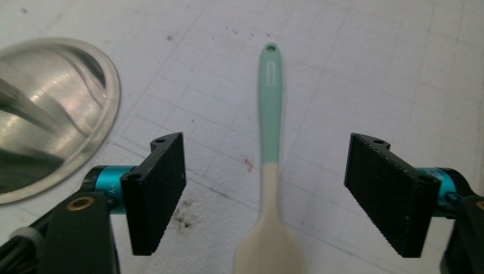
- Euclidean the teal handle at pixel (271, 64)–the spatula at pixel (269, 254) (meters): 0.144
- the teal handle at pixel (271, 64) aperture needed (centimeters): 1.7
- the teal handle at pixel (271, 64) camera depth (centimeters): 20.7
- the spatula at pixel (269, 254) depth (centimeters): 14.8
